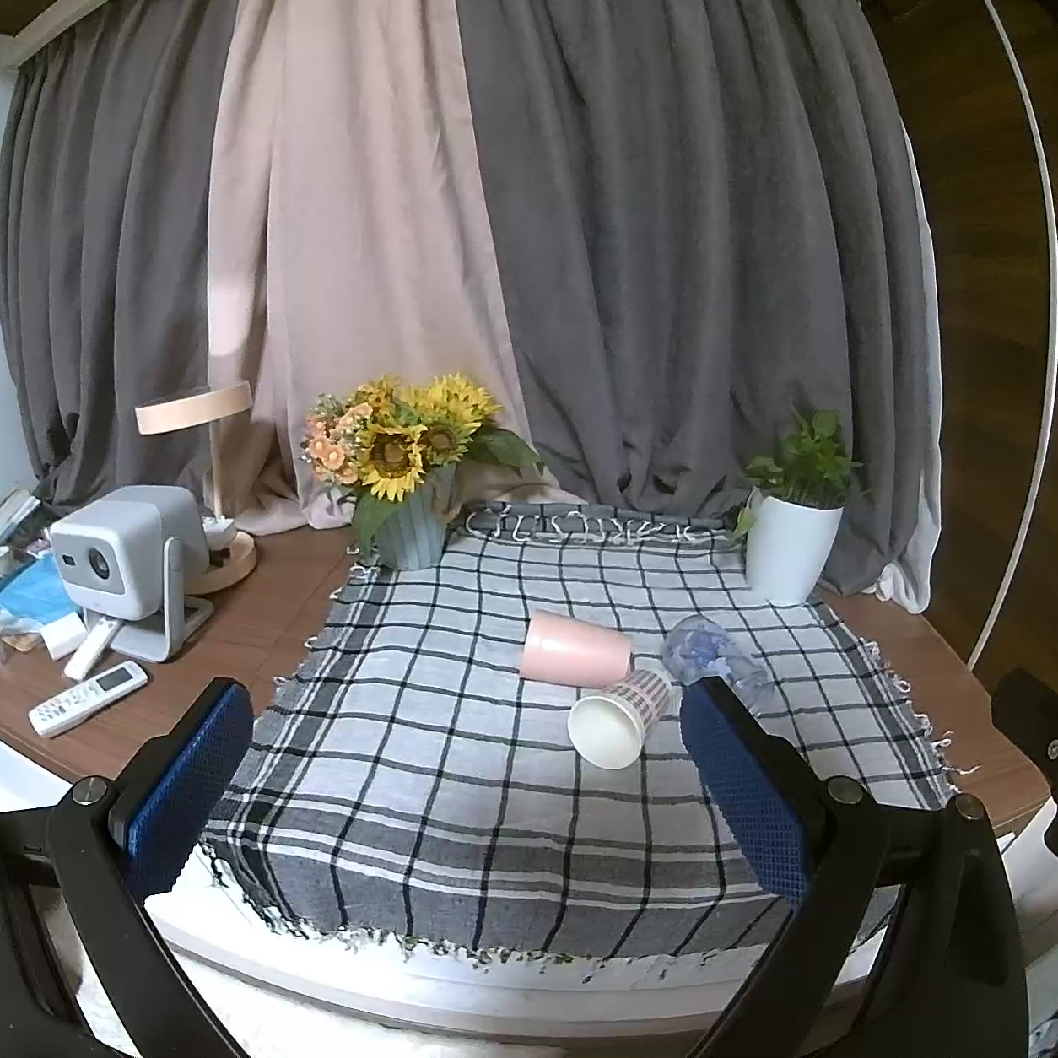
[request] Tracing a straight line with your finger from the lamp toward the pink cup, do you move left or right?
[reply] Right
[request] Plotting raw top-origin pixel (x, y) centers on a standard y-up chart, which point sits nearer the chart's top, the pink cup or the lamp?
[reply] The pink cup
[request] Which vertical line of a 3x3 composition grid lies farther from the white potted plant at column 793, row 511: left or right?
[reply] Left
[request] Approaching the white potted plant to sweep it apart from the pink cup: come at it from the right or left, in camera terms?
[reply] Left
